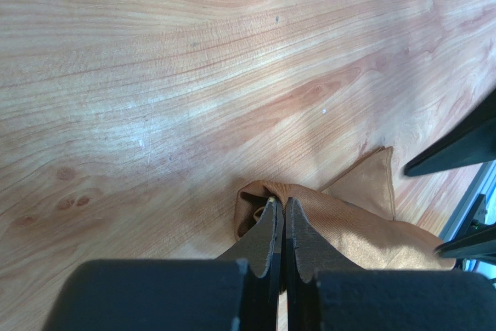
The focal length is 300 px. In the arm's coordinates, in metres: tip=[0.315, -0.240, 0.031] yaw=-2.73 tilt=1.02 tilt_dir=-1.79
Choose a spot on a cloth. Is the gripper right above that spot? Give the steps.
Cloth: at (383, 242)
Going straight down, the gripper lands at: (257, 199)
Offset right in the image ≈ 0.122 m
Offset up in the image ≈ -0.052 m
Image right, in the arm's axes = (cos(yaw), sin(yaw)) = (cos(-2.73), sin(-2.73)) = (-0.916, -0.400)
Image up, in the arm's axes = (-sin(yaw), cos(yaw)) = (0.400, -0.916)
Move = offset right * image right + offset up * image up = 0.122 * (-0.916, -0.400) + (-0.052) * (0.400, -0.916) = (-0.133, -0.001) m
Goal = tip + move = (0.315, -0.240) + (-0.133, -0.001) = (0.182, -0.241) m
Length of the move = sqrt((-0.133)^2 + (-0.001)^2) = 0.133 m
Lined up (within 0.02 m)? 0.133 >= 0.02, so no
